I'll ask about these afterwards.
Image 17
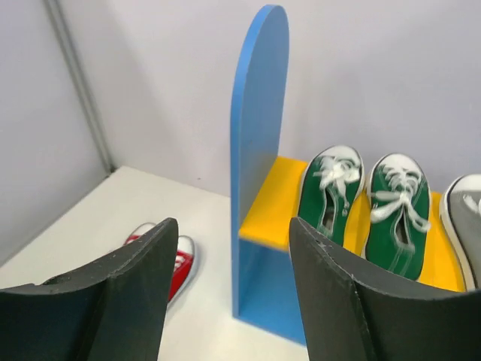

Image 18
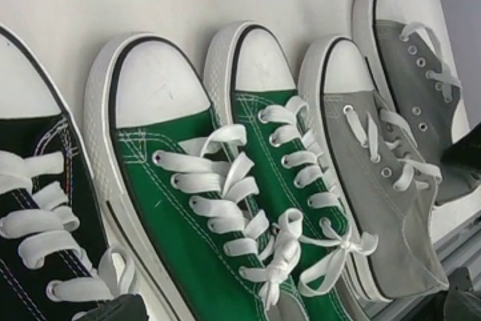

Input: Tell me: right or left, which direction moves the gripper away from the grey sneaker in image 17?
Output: left
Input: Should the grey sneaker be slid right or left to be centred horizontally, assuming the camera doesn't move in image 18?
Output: left
